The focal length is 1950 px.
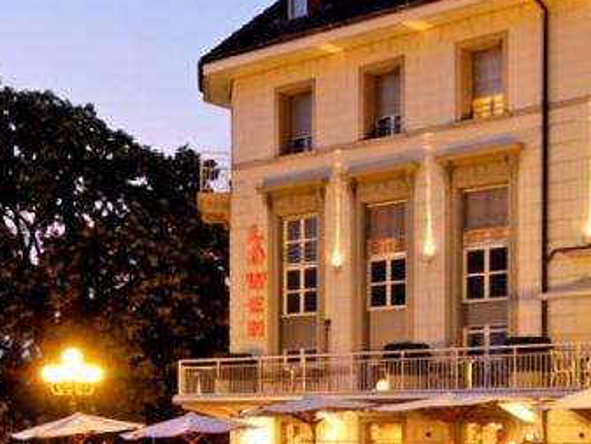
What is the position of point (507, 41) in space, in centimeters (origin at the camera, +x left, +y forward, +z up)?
(-458, 4206, 390)

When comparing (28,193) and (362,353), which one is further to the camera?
(28,193)

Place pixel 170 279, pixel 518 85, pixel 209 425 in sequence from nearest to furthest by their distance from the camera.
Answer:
pixel 209 425 → pixel 518 85 → pixel 170 279

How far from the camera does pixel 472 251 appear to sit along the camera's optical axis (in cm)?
4300

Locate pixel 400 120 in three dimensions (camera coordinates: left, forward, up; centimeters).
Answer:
(-244, 4509, 235)

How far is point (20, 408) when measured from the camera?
5293 centimetres

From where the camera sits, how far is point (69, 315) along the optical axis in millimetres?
53563

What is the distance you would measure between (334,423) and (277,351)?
3031 mm

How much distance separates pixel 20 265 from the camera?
173ft

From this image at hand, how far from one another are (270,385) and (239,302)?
10.4 feet

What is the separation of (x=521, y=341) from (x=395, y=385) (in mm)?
3702

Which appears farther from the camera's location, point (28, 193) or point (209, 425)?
point (28, 193)

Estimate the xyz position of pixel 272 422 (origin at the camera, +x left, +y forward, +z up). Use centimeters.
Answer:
(55, 4694, -482)

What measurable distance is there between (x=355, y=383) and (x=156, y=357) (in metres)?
11.7

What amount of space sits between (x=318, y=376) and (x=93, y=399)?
9.30 m

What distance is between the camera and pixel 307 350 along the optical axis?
46603 mm

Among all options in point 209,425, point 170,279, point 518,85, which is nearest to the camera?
point 209,425

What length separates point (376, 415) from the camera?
41.1m

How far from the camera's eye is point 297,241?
47499 mm

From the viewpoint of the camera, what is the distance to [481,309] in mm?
42832

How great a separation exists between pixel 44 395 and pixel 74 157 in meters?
6.66

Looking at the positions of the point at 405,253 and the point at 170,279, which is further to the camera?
the point at 170,279

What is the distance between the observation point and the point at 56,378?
38954 millimetres
